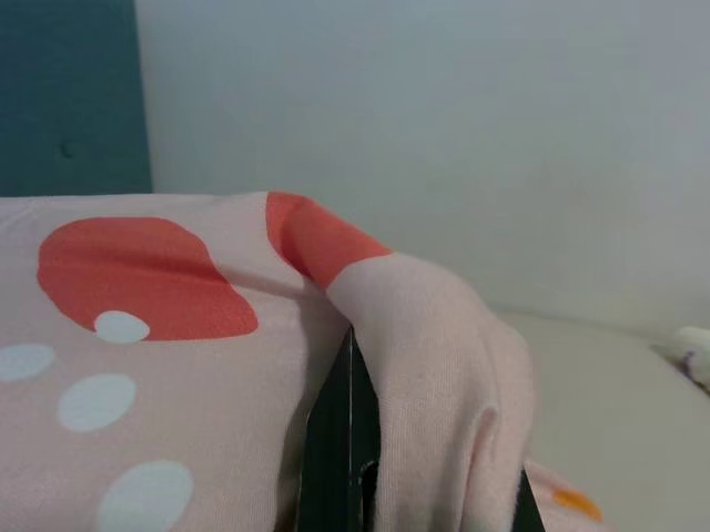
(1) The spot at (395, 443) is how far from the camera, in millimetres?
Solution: 67 mm
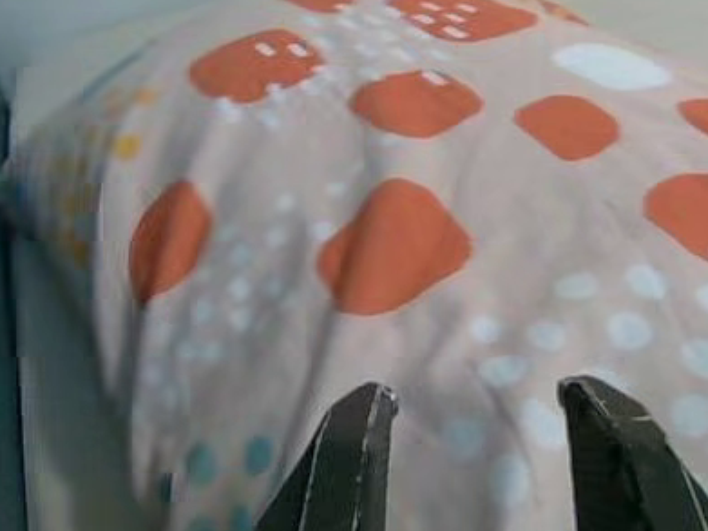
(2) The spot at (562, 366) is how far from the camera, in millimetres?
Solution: 192 mm
